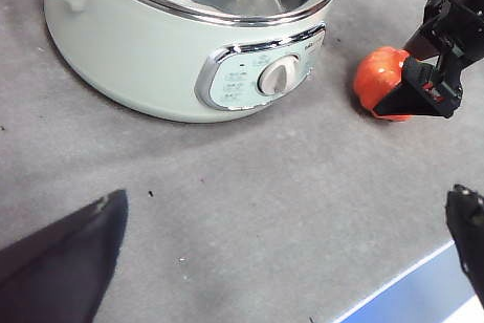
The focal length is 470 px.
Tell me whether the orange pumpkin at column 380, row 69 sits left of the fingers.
Nope.
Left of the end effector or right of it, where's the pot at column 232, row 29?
Confirmed: left.
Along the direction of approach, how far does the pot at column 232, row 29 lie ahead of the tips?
Roughly 21.7 cm.
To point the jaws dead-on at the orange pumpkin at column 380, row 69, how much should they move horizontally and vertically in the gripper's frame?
The gripper should go 9.3 cm right and 6.3 cm down.
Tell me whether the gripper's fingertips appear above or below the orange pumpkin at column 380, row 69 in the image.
The gripper's fingertips appear below the orange pumpkin at column 380, row 69 in the image.
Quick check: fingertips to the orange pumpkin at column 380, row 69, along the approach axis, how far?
I'd say 35.2 cm.
